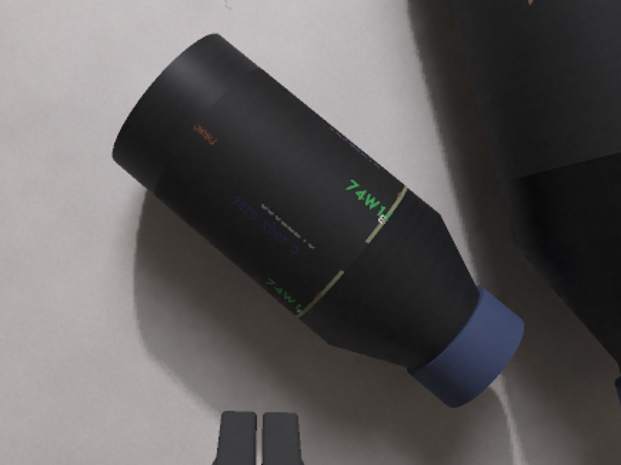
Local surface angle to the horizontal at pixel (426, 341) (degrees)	33
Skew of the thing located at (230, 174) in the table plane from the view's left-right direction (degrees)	40
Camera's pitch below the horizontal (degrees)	87
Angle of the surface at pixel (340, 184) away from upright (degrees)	66
